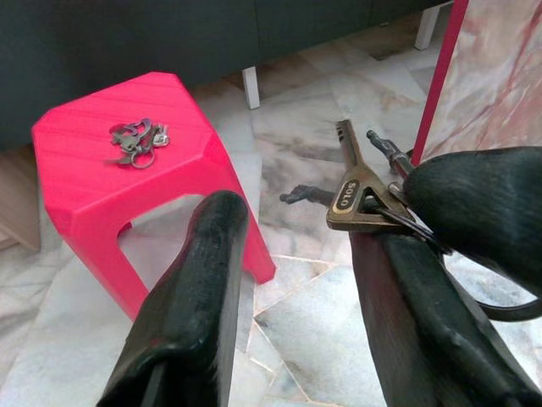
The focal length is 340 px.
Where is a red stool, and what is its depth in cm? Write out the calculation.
Position in the image: (93, 197)
Edges: (62, 235), (212, 128)
Span in the image = √((212 − 62)² + (235 − 128)²) = 184 px
Real span ≈ 27.3 cm
Depth = focal length × real span ÷ span in the image = 340 × 27.3 ÷ 184 = 50.4 cm
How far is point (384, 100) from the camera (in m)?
1.243
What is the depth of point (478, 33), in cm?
42.3
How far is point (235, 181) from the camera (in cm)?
60.2
